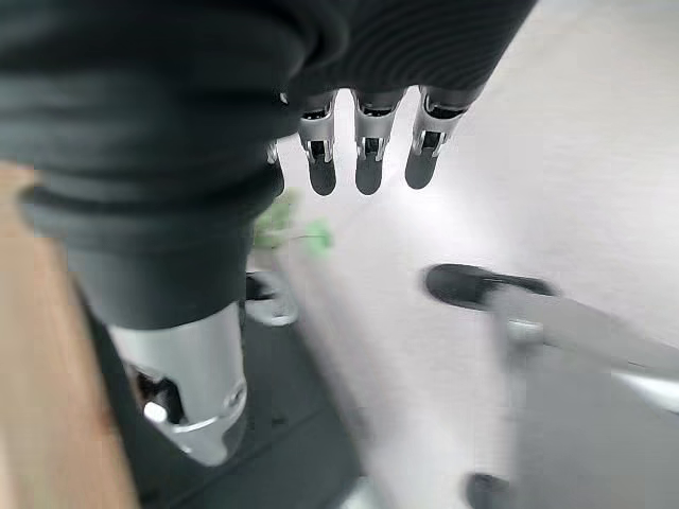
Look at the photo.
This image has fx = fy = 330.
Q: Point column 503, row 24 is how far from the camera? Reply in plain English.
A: Along the camera's viewing axis, point column 503, row 24 is 3.0 inches out.
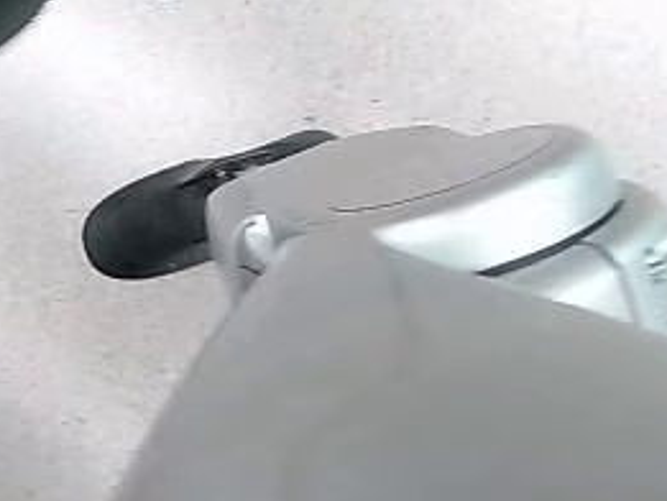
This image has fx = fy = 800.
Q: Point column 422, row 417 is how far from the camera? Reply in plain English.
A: Along the camera's viewing axis, point column 422, row 417 is 6.5 inches out.
